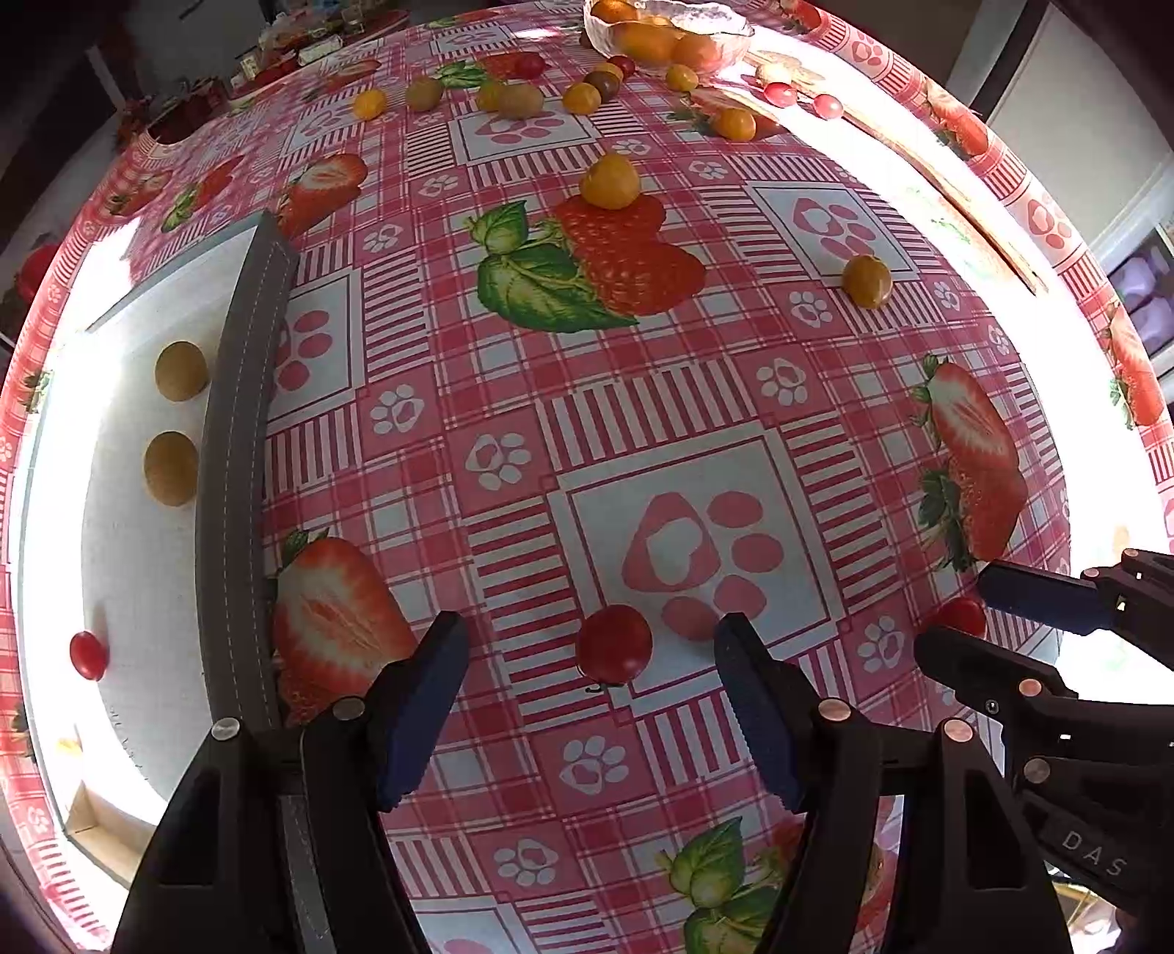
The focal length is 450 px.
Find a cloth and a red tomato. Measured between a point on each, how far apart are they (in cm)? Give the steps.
Cloth: pixel (513, 382), depth ~ 13.9 cm
Red tomato: pixel (614, 644), depth ~ 10.6 cm
Offset in the image plane ~ 7.9 cm
Depth offset = 13.9 - 10.6 = 3.3 cm
Total distance = sqrt(offset in the image plane**2 + depth offset**2) = sqrt(7.9**2 + 3.3**2) = 8.6 cm
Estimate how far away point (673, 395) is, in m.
0.14
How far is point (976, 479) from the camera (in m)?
0.13
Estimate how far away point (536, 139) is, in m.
0.18
